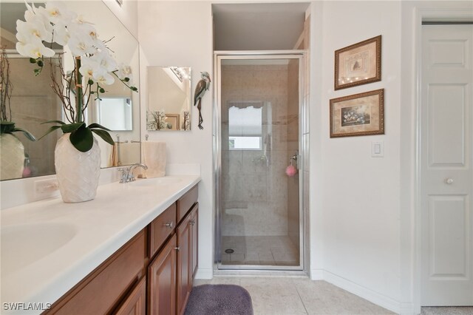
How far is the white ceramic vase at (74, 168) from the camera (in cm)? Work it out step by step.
Edge pixels: (69, 133), (69, 202)
Physical size ~ 30.4 cm
Size in the image = 202 - 133 = 69 px
Focal length ~ 190 px
Distance from the camera = focal length * physical size / size in the image = 190 * 30.4 / 69 = 83.7 cm
